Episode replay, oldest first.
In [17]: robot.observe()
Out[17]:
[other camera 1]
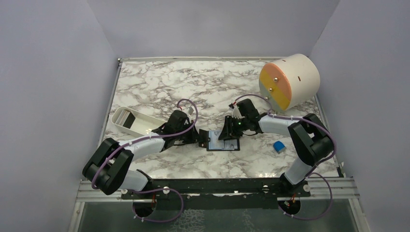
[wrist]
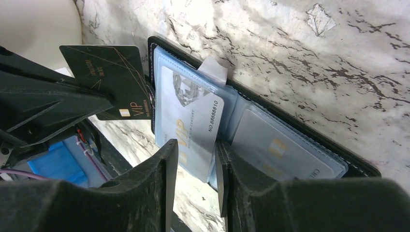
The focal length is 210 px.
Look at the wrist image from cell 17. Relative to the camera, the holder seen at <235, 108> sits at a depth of 5 inches.
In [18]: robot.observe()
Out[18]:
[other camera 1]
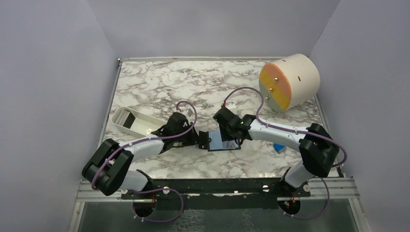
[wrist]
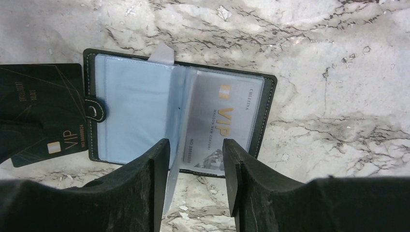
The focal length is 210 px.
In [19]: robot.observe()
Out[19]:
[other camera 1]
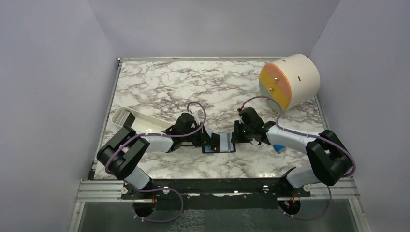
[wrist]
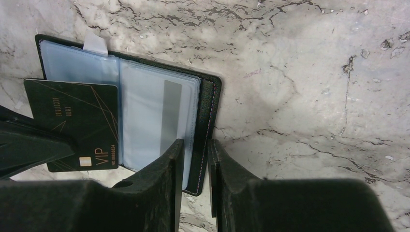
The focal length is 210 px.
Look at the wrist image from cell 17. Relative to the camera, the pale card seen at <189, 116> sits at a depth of 6 inches.
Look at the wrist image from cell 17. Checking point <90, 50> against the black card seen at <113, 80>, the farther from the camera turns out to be the black card seen at <113, 80>.
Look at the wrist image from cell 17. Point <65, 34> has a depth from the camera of 9 inches.
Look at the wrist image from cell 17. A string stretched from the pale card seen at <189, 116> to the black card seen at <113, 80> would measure 3 inches.
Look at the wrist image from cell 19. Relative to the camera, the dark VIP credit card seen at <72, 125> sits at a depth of 6 inches.
